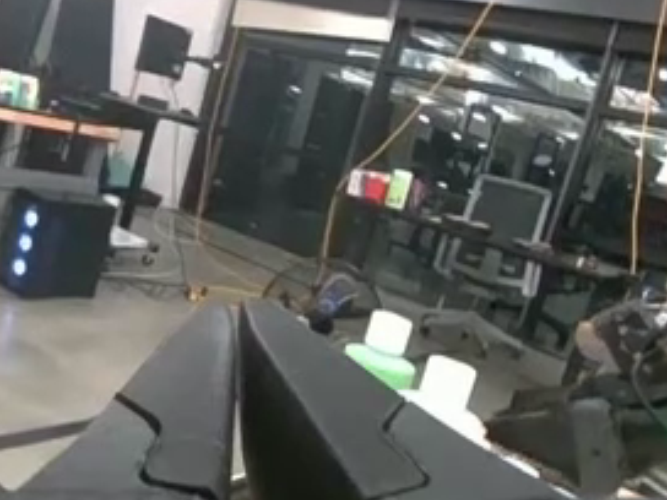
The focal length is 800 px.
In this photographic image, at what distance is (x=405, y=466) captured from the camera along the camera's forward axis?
6.6 cm

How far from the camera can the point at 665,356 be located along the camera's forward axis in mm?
569

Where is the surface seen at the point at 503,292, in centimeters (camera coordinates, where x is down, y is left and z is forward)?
(23.1, -92.0, 476.3)

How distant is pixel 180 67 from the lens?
448.8cm

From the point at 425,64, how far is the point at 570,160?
1036 millimetres

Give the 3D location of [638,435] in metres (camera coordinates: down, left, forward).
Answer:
(0.117, -0.190, 0.567)

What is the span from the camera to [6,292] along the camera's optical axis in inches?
137.05

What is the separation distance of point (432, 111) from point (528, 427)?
4.609 meters

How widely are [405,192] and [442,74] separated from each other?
101.5cm

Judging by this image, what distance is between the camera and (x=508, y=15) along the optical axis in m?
4.898

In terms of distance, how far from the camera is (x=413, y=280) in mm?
4932

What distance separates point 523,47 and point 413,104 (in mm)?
711

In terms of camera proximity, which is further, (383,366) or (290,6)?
(290,6)

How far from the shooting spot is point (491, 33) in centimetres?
494.3

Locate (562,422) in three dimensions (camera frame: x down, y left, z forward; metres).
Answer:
(0.115, -0.149, 0.583)

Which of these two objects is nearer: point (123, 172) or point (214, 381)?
point (214, 381)

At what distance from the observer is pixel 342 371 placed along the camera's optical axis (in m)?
0.084

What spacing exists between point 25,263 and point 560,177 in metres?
2.983

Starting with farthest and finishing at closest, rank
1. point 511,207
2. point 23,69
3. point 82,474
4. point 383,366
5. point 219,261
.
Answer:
point 219,261 > point 511,207 > point 23,69 > point 383,366 > point 82,474

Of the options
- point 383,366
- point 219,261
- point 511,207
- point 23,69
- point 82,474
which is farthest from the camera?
point 219,261

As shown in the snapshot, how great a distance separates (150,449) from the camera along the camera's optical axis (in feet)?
0.210

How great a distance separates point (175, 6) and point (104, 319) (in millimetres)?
2662

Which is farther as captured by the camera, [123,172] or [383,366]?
[123,172]
